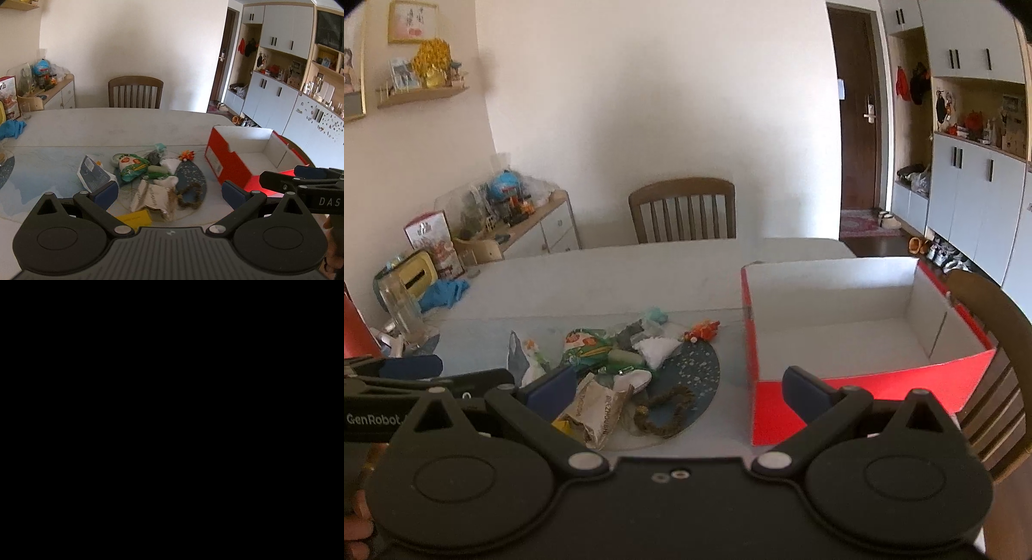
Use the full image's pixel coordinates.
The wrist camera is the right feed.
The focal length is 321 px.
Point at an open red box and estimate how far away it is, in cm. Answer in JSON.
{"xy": [883, 352], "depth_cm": 38.7}
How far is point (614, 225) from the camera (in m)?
1.496
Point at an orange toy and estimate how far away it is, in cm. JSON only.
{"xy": [703, 330], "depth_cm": 47.5}
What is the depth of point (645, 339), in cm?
45.5
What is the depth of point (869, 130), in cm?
240.9
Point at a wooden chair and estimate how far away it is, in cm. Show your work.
Location: (684, 209)
Opposite edges: (630, 212), (735, 207)
Span in the image = √((735 - 630)² + (212 - 207)²) = 105 px
True span ≈ 44.3 cm
Distance from the camera = focal length × true span / span in the image = 321 × 44.3 / 105 = 135.4 cm
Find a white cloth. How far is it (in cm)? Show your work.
Location: (656, 349)
Opposite edges: (648, 338), (668, 357)
Span in the image = √((668 - 648)² + (357 - 338)²) = 28 px
True span ≈ 3.9 cm
Distance from the camera = focal length × true span / span in the image = 321 × 3.9 / 28 = 44.7 cm
